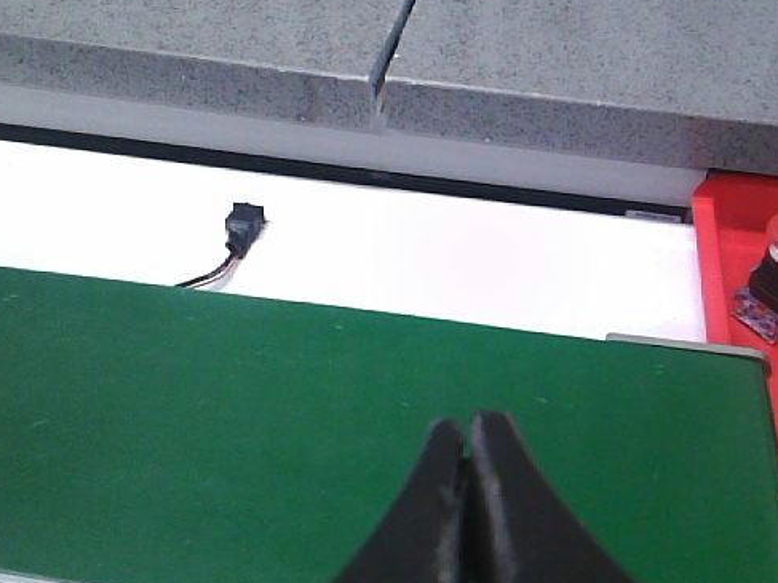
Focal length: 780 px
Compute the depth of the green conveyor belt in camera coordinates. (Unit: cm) 33.6 centimeters.
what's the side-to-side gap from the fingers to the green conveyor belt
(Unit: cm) Left: 13.0 centimeters.
